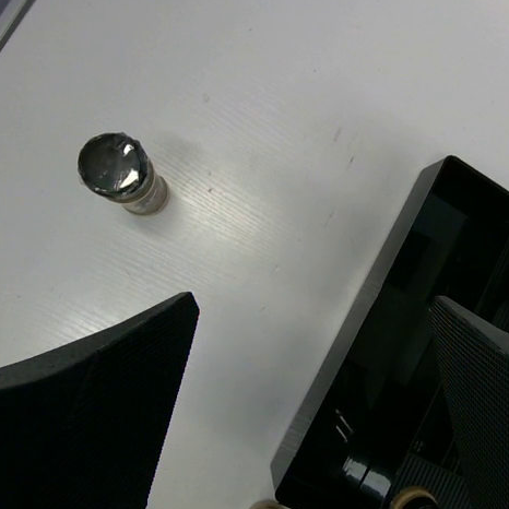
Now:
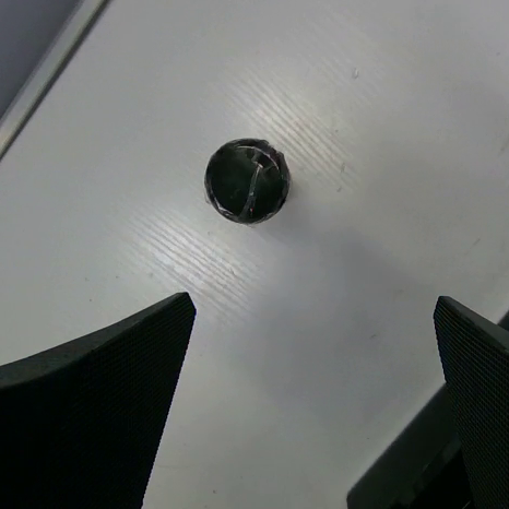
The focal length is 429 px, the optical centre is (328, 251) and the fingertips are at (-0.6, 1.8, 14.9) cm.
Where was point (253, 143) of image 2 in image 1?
[113, 135]
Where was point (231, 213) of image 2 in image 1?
[104, 190]
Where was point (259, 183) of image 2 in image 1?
[122, 163]
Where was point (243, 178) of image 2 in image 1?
[109, 161]
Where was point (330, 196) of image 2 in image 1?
[203, 195]
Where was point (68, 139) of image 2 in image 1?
out of view
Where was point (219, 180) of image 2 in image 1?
[89, 165]
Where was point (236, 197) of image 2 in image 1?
[105, 176]
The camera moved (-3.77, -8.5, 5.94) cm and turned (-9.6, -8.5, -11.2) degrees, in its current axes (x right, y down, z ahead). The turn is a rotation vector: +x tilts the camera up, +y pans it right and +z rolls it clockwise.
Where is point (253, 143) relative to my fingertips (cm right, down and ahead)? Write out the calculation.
In image 1: (113, 135)
Lens distortion: small
With the camera's turn undone = (113, 135) rotated by (9.6, 8.5, 11.2) degrees = (209, 28)
Parallax in y = 28 - 143 = -115 px
Pixels from centre = 28 - 251 = -223 px
Depth = (focal length * move down - pixels from centre * move ahead) / parallax = (429 * (-8.5) - (-223) * 5.94) / (-115) = (-3646.5 - (-1324.62)) / (-115) = -2321.88 / (-115) = 20.2 cm
Right of the camera = (x - centre x) * depth / focal length = (253 - 328) * 20.2 / 429 = -3.5 cm
Down from the camera = (y - centre y) * depth / focal length = (143 - 251) * 20.2 / 429 = -5.1 cm
Offset = (right, down, depth) - fingertips = (-3.5, -5.1, 20.2) - (-0.6, 1.8, 14.9) = (-2.9, -6.9, 5.3) cm
Is that point where the fingertips would close? no
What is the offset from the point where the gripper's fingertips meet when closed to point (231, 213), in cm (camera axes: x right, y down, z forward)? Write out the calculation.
In image 1: (104, 190)
Lens distortion: small
With the camera's turn undone = (104, 190) rotated by (9.6, 8.5, 11.2) degrees = (194, 84)
Parallax in y = 84 - 213 = -129 px
Pixels from centre = 84 - 251 = -167 px
Depth = (focal length * move down - pixels from centre * move ahead) / parallax = (429 * (-8.5) - (-167) * 5.94) / (-129) = (-3646.5 - (-991.98)) / (-129) = -2654.52 / (-129) = 20.6 cm
Right of the camera = (x - centre x) * depth / focal length = (231 - 328) * 20.6 / 429 = -4.7 cm
Down from the camera = (y - centre y) * depth / focal length = (213 - 251) * 20.6 / 429 = -1.8 cm
Offset = (right, down, depth) - fingertips = (-4.7, -1.8, 20.6) - (-0.6, 1.8, 14.9) = (-4.1, -3.6, 5.7) cm
Is that point where the fingertips would close? no
